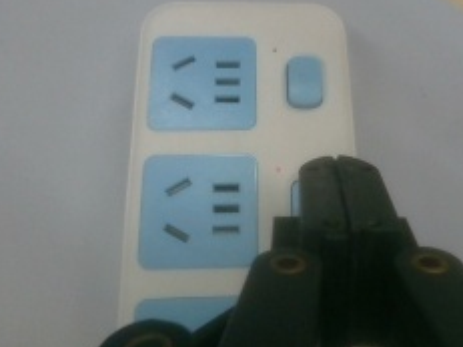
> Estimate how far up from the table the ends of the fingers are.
about 5.2 cm
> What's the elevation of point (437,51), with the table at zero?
about 0.0 cm
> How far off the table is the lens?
about 16.0 cm
